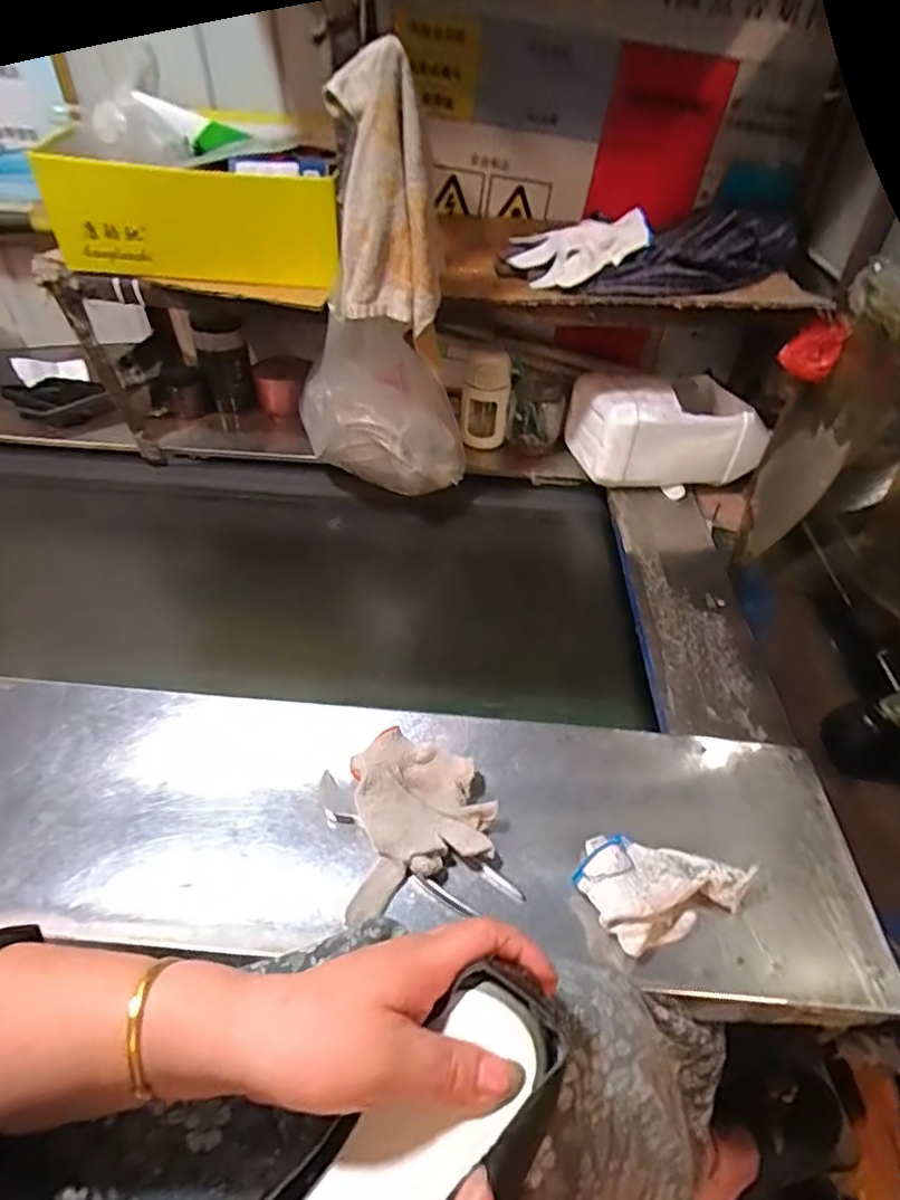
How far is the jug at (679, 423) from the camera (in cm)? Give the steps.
Endpoints: (564, 426), (770, 434)
Actual size ≈ 32.1 cm
Size in pixels = √((770 - 564)² + (434 - 426)²) = 206 px
Focal length ≈ 630 px
Distance = focal length × actual size / size in pixels = 630 × 32.1 / 206 = 98.2 cm
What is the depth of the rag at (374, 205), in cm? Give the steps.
Endpoints: (382, 36), (395, 323)
Actual size ≈ 29.2 cm
Size in pixels = √((395 - 382)² + (323 - 36)²) = 287 px
Distance = focal length × actual size / size in pixels = 630 × 29.2 / 287 = 64.1 cm
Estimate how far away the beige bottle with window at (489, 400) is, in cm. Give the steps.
Endpoints: (489, 349), (481, 451)
Actual size ≈ 16.2 cm
Size in pixels = √((489 - 481)² + (451 - 349)²) = 102 px
Distance = focal length × actual size / size in pixels = 630 × 16.2 / 102 = 100.1 cm
